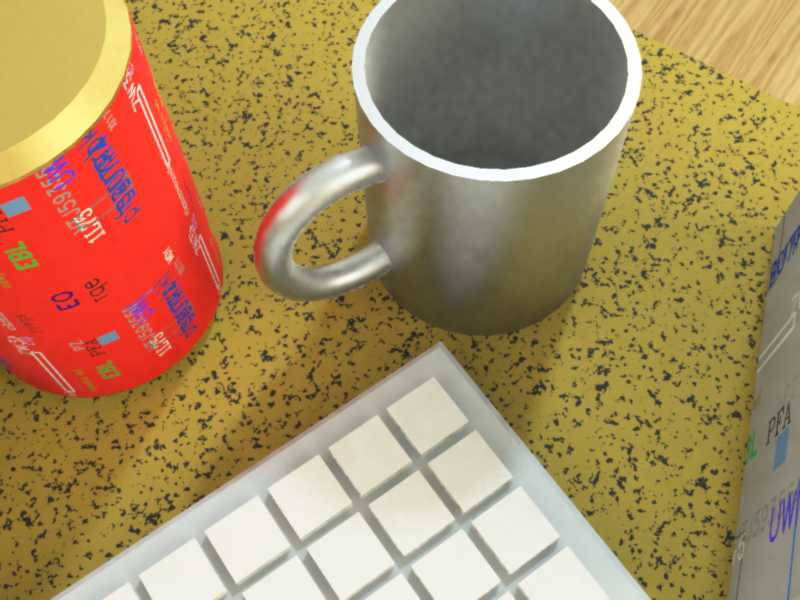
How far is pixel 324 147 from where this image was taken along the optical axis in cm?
31.4

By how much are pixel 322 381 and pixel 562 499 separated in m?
0.078

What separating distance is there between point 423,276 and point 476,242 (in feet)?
0.096

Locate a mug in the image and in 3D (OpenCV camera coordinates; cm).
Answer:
(479, 116), at (2.5, -5.8, 29.3)

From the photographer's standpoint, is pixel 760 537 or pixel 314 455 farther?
pixel 314 455

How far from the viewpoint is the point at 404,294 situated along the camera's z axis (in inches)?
10.87

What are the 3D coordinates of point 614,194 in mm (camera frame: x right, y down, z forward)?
(70, -34, 303)

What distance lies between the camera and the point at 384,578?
234 mm

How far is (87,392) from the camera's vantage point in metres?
0.266

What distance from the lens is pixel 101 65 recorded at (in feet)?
0.622

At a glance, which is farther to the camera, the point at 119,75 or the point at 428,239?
the point at 428,239

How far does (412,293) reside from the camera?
0.271 metres

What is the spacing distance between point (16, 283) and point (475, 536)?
5.02 inches

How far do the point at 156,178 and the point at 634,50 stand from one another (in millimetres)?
119

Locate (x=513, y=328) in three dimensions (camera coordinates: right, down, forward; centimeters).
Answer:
(3.4, 0.9, 27.8)

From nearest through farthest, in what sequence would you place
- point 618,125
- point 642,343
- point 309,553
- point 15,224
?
point 15,224 < point 618,125 < point 309,553 < point 642,343

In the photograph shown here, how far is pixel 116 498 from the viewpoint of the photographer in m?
0.259

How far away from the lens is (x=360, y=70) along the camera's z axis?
0.224 meters
